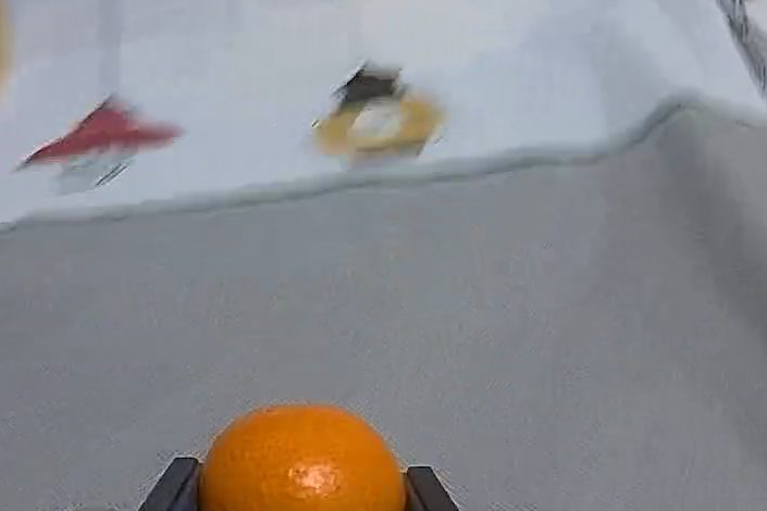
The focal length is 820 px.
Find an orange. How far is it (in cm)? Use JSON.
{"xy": [297, 487], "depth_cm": 12.3}
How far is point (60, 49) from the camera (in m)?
0.452
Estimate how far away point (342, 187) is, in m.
0.343
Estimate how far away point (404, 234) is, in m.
0.314
